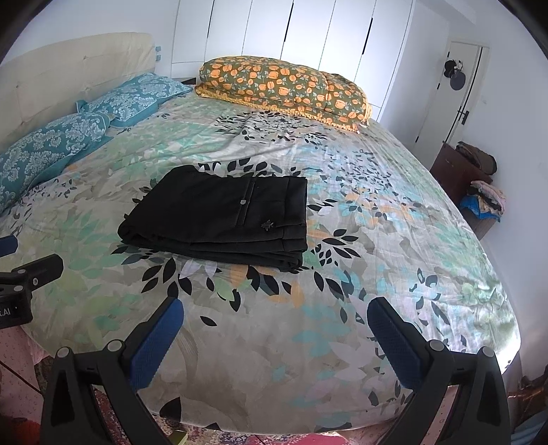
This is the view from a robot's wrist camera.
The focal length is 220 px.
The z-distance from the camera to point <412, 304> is 12.2 inches.
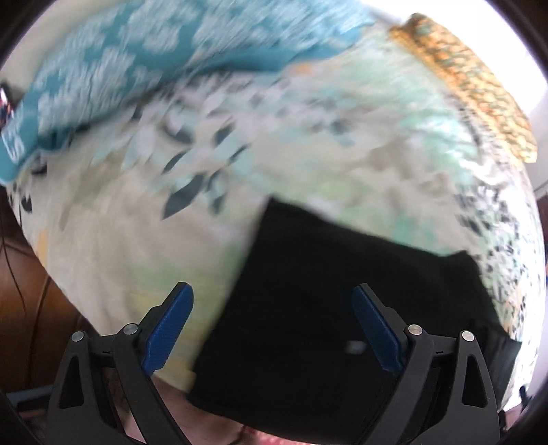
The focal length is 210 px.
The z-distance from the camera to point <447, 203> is 10.0 inches.
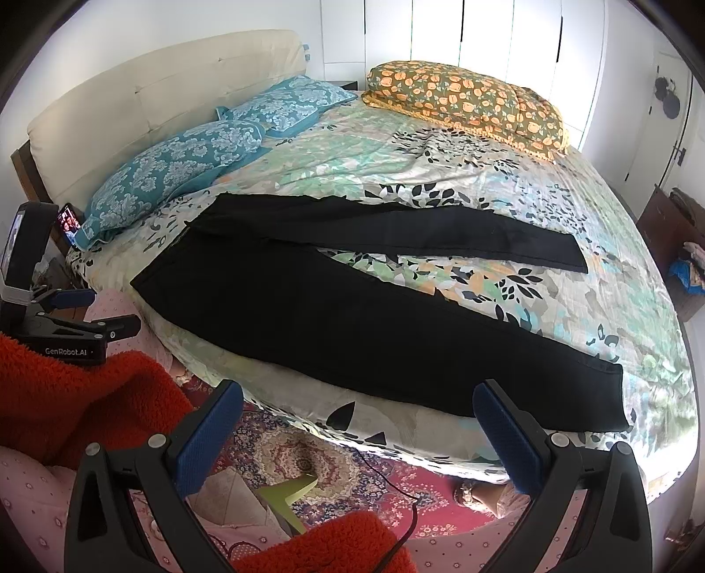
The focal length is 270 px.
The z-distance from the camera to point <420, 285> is 16.8 inches.
